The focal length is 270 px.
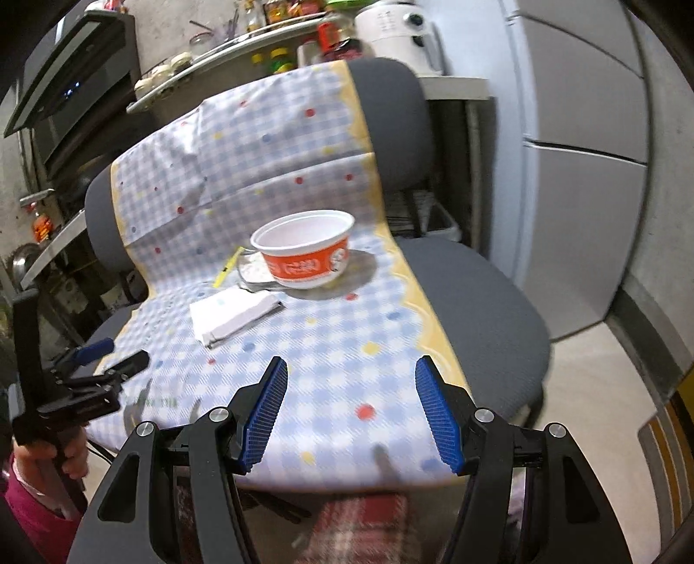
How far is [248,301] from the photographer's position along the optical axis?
37.6 centimetres

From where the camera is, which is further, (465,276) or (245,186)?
(245,186)

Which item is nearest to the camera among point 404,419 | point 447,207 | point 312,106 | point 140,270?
point 404,419

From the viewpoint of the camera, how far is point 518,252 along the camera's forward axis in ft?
1.763

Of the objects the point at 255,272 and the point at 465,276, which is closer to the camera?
the point at 465,276

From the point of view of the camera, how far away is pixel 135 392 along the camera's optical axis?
261 mm

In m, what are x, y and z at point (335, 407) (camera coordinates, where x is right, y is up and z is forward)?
(-0.013, -0.099, 0.224)

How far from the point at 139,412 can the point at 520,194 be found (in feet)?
2.532

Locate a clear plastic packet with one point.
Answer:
[256,271]

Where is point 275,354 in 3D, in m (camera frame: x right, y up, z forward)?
(-0.085, -0.065, 0.290)

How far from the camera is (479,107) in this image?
0.465 m

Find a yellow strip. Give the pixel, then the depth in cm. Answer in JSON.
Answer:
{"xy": [228, 267], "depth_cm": 45.7}

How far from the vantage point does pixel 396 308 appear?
0.315 m

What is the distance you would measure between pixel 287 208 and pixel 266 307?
195 millimetres

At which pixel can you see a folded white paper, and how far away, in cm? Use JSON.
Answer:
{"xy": [234, 319], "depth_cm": 34.5}

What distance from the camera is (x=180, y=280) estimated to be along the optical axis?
0.536 metres

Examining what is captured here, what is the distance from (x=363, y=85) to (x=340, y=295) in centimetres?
36.9

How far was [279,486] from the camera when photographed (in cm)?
20.0

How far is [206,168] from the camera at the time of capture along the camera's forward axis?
399mm

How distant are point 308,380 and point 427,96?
1.786ft
